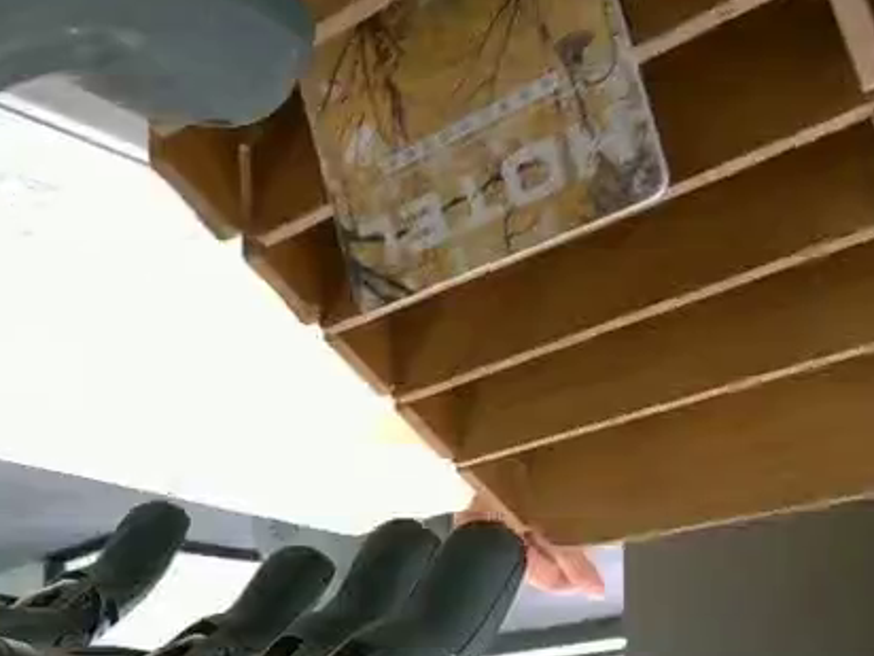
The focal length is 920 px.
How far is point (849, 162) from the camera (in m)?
0.15
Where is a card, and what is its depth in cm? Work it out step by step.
Pixel: (476, 113)
Opposite edges: (322, 169), (628, 48)
Apparent size = √((628 - 322)² + (169 - 48)²) = 329 px
Physical size ≈ 5.2 cm
Distance = focal length · physical size / apparent size = 920 · 5.2 / 329 = 14.5 cm
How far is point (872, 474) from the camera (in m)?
0.19
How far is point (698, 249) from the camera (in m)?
0.17
